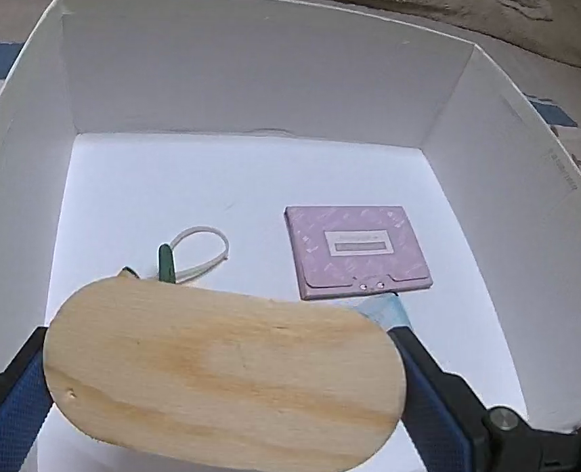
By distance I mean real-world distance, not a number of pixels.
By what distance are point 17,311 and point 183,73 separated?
0.18m

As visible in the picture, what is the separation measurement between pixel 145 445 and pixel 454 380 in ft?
0.24

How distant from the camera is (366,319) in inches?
3.94

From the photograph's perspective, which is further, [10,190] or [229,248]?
[229,248]

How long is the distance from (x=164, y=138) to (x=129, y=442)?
0.25 m

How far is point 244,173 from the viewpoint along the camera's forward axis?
29.3 centimetres

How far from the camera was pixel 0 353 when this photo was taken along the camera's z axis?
0.13 m

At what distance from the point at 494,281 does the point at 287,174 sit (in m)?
0.18

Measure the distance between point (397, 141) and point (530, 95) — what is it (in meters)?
0.41

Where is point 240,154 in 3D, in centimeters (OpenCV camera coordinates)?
(-3.7, -6.1, 30.3)

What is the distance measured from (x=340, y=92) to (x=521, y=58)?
0.65 metres

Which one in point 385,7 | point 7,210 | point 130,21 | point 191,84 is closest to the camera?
point 7,210

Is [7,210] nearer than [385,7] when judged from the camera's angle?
Yes

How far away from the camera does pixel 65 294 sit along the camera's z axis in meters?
0.21

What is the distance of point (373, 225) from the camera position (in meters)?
0.29

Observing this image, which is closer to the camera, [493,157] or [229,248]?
[229,248]

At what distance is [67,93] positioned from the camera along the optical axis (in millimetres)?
241

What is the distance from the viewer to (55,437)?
6.42 inches

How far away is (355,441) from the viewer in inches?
3.60

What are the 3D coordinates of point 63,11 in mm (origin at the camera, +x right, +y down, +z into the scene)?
(-129, -134, 193)

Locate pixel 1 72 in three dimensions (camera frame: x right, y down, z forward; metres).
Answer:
(-0.248, -0.144, 0.278)

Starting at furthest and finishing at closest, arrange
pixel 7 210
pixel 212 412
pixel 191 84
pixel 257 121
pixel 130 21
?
1. pixel 257 121
2. pixel 191 84
3. pixel 130 21
4. pixel 7 210
5. pixel 212 412

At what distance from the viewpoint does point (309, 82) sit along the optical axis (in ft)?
0.94
